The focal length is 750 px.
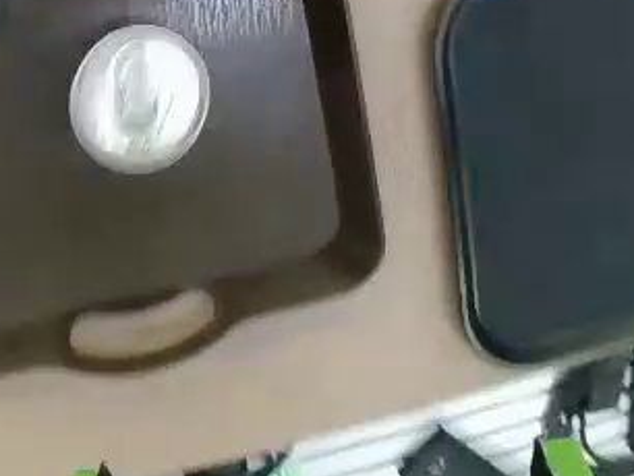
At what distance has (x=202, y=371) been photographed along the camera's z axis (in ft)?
1.470

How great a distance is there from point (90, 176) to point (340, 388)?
20.5 centimetres

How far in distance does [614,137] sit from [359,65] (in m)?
0.188

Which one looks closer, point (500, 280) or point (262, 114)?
point (262, 114)

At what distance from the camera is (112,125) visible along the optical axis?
272mm

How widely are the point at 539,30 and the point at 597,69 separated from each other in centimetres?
4.9

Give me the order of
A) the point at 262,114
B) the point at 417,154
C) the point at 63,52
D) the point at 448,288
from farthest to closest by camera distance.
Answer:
the point at 448,288 → the point at 417,154 → the point at 262,114 → the point at 63,52

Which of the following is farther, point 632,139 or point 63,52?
point 632,139

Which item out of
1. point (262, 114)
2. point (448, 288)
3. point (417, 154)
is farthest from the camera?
point (448, 288)

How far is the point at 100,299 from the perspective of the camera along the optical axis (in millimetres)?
417

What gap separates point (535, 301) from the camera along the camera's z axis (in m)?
0.484

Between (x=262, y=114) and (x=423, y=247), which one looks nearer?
(x=262, y=114)

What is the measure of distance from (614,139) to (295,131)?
0.211m

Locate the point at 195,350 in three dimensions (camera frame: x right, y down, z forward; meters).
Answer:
(-0.066, 0.062, 0.407)

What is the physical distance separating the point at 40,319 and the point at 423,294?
9.16 inches

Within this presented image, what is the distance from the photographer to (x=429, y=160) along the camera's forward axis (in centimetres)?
43.8

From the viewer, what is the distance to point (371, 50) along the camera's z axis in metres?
0.409

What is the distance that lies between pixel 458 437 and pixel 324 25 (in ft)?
1.472

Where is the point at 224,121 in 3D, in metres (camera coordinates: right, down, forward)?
(-0.049, -0.063, 0.400)

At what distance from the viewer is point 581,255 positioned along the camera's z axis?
0.481 m

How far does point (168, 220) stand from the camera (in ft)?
1.348

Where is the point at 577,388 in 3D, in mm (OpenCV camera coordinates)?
(253, 144, 689)

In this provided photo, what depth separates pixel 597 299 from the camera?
0.496m
